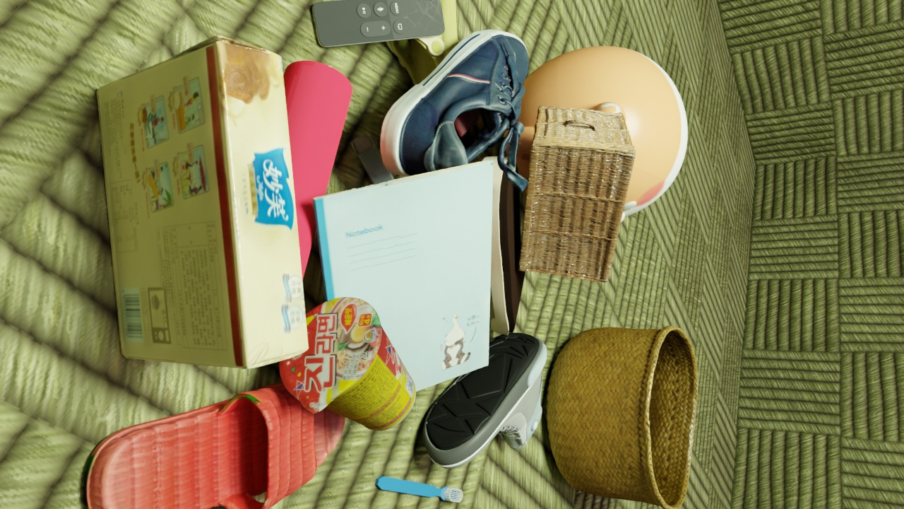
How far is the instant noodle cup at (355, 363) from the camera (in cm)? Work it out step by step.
Edge pixels: (281, 379), (412, 379)
Real span across the view ≈ 12.2 cm
Apparent span = 412 − 281 = 131 px
Focal length ≈ 650 px
Distance from the camera = focal length × real span ÷ apparent span = 650 × 12.2 ÷ 131 = 60.5 cm
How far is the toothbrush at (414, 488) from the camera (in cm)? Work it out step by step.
Edge pixels: (376, 481), (463, 496)
Real span across the view ≈ 10.7 cm
Apparent span = √((463 − 376)² + (496 − 481)²) = 88 px
Distance from the camera = focal length × real span ÷ apparent span = 650 × 10.7 ÷ 88 = 79.0 cm
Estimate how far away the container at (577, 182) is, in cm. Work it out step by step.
Edge pixels: (588, 109), (567, 277)
Real span across the view ≈ 20.9 cm
Apparent span = √((588 − 567)² + (277 − 109)²) = 169 px
Distance from the camera = focal length × real span ÷ apparent span = 650 × 20.9 ÷ 169 = 80.4 cm
